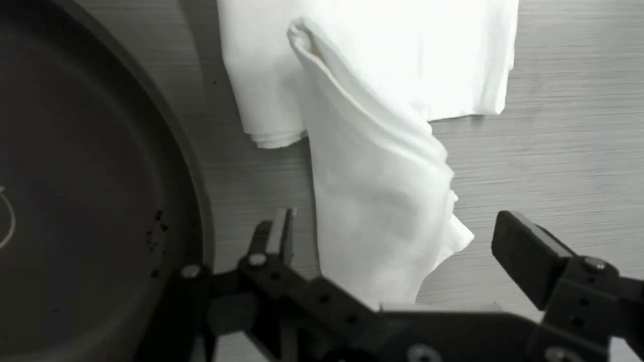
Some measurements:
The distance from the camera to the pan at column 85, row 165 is 243 mm.
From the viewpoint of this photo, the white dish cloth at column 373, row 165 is 206 mm away.
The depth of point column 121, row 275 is 271 mm.
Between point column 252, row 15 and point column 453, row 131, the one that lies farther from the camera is point column 453, row 131.
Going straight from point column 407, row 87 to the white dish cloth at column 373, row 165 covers 78 mm.
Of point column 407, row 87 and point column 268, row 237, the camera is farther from point column 407, row 87.
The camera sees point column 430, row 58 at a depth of 248 mm.
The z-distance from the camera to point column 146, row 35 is 227 mm.
